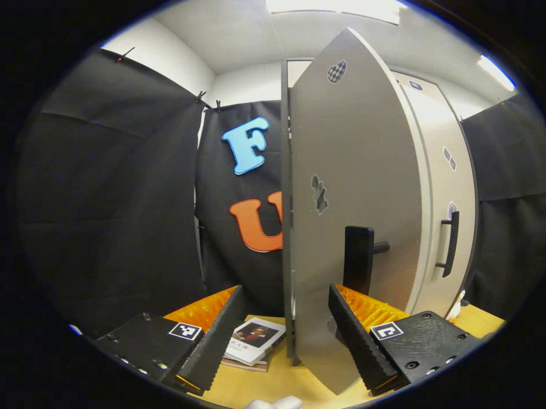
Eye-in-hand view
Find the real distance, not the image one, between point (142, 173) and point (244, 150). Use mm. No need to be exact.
522 mm.
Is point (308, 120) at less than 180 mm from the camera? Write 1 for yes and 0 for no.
0
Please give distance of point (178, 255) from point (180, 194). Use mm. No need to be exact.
314 mm.
